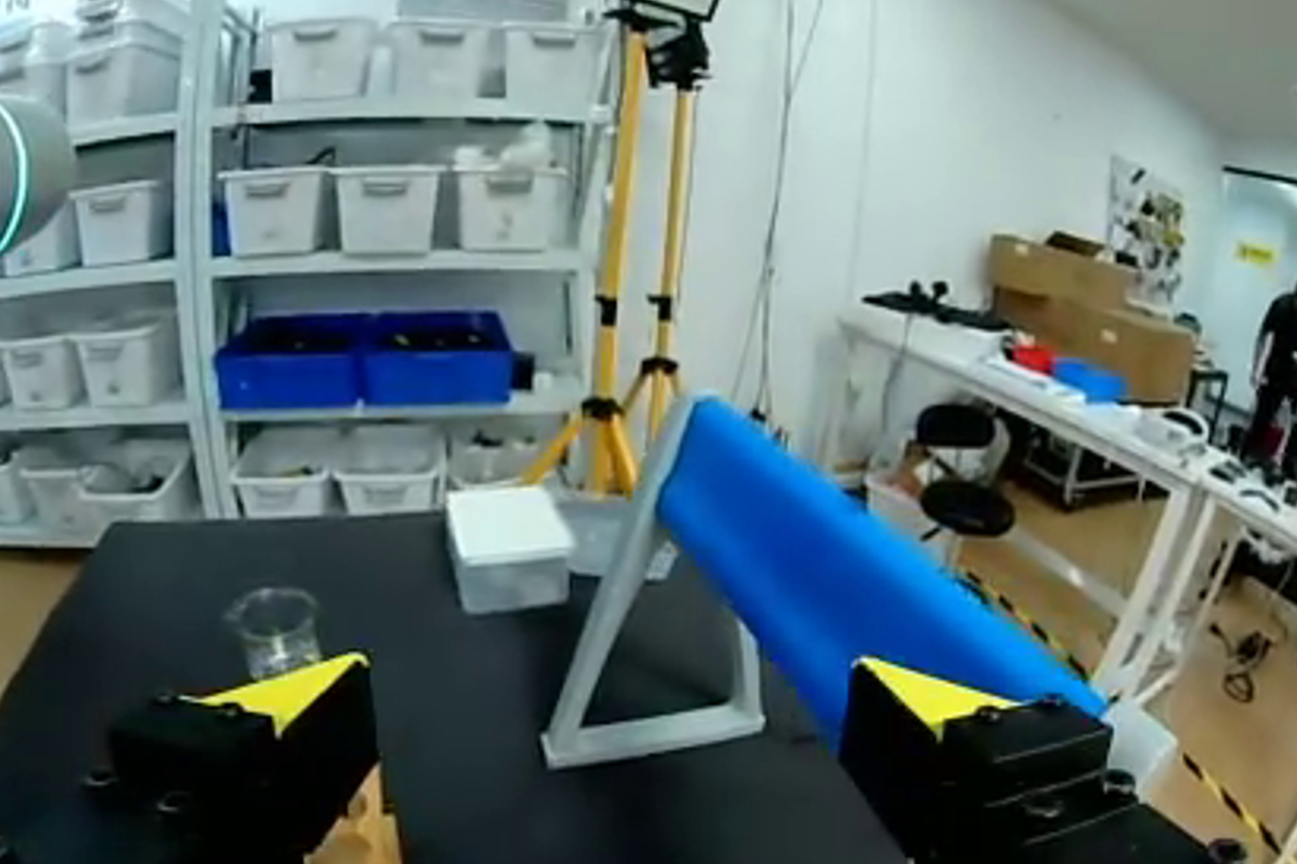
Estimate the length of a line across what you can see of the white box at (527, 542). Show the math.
Real size: about 11.5 cm
Endpoints: (450, 554), (575, 536)
Apparent size = sqrt((575 - 450)^2 + (554 - 536)^2) = 126 px
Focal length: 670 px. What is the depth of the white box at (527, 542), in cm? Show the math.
Distance from the camera = focal length * real size / apparent size = 670 * 11.5 / 126 = 61.2 cm
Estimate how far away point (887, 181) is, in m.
2.621
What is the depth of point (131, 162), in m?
1.663
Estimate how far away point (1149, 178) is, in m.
3.062
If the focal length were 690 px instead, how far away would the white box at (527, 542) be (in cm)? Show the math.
Distance from the camera = focal length * real size / apparent size = 690 * 11.5 / 126 = 63.0 cm
